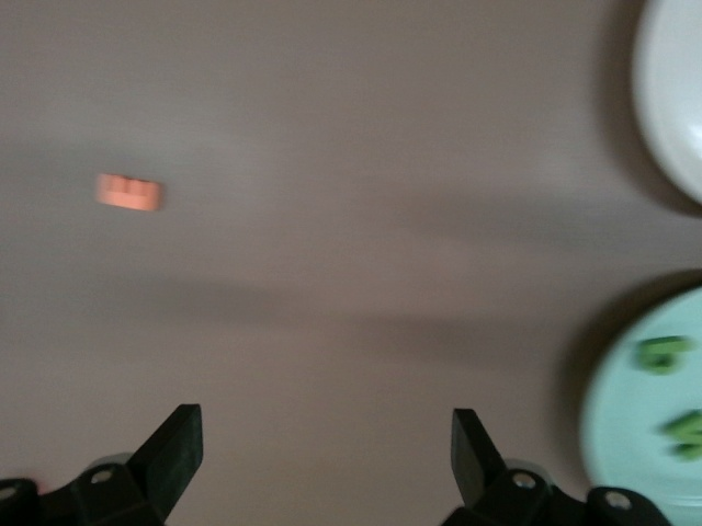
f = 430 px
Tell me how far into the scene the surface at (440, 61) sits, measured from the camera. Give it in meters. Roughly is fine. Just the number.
0.27
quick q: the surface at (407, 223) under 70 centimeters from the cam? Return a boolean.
True
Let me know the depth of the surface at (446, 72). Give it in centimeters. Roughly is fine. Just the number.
27
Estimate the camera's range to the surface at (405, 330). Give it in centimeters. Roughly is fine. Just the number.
30
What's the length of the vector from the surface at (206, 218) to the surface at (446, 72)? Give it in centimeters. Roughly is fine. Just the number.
18
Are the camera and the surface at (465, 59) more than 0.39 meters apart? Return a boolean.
False
